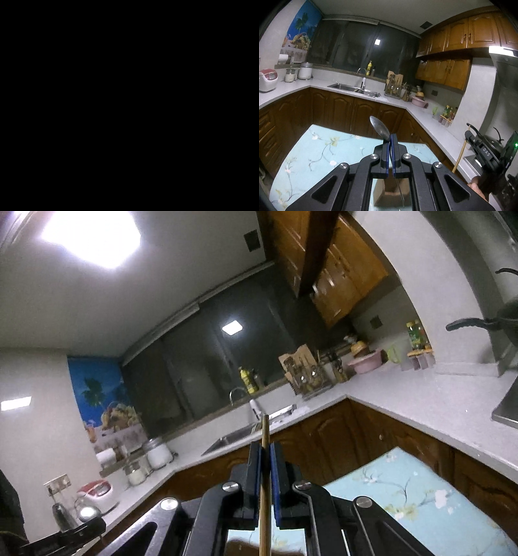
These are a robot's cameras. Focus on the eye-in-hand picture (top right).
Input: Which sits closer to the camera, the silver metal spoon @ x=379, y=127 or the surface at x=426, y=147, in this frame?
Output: the silver metal spoon @ x=379, y=127
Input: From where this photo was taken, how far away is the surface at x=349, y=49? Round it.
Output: 1.6 meters
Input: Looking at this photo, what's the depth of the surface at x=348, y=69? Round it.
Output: 1.7 meters
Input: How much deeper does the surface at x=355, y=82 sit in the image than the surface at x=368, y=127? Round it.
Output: 0.4 meters
